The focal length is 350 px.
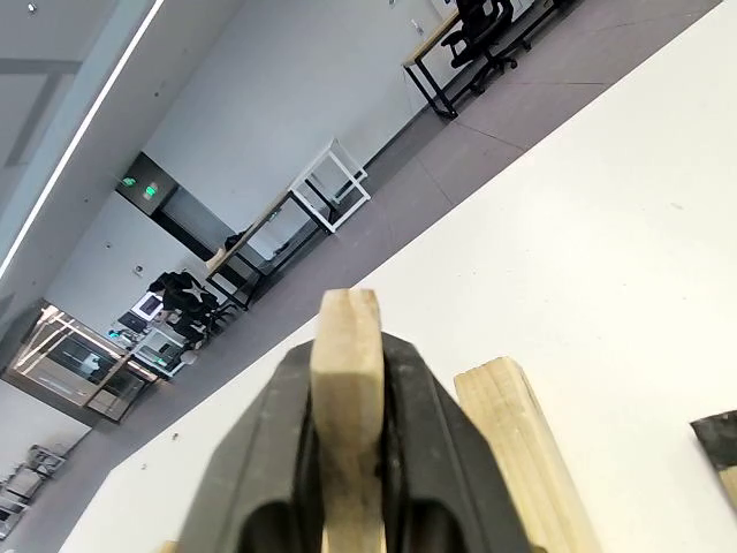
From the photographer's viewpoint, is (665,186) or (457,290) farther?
(457,290)

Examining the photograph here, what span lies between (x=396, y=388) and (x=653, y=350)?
177mm

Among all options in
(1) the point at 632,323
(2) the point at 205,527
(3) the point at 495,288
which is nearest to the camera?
(2) the point at 205,527

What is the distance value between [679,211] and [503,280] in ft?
0.380

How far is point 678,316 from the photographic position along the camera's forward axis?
0.584 feet

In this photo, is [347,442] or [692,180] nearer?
[347,442]

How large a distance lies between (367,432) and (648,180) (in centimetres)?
29.0

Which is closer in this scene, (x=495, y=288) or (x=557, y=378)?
(x=557, y=378)

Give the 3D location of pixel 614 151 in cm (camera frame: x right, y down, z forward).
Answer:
(20.6, -12.3, 28.9)

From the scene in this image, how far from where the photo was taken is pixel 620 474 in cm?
15.5

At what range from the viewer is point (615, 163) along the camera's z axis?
0.279m

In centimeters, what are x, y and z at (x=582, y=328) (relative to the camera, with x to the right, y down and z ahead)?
(13.1, 1.7, 21.2)

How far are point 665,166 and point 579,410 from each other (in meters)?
0.189

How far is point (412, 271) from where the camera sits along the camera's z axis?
40.2 centimetres

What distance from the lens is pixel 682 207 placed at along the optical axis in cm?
21.4

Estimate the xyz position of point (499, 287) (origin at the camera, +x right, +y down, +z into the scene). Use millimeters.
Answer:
(110, -11, 288)

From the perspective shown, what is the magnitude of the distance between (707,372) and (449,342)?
6.23 inches

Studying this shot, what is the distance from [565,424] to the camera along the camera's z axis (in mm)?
184

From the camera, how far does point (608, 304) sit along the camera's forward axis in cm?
21.0

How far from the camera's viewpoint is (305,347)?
8.1cm

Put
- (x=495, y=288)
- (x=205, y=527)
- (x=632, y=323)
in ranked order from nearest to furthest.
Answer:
(x=205, y=527) → (x=632, y=323) → (x=495, y=288)

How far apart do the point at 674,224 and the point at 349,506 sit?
0.828 feet

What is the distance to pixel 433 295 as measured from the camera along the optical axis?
347 mm
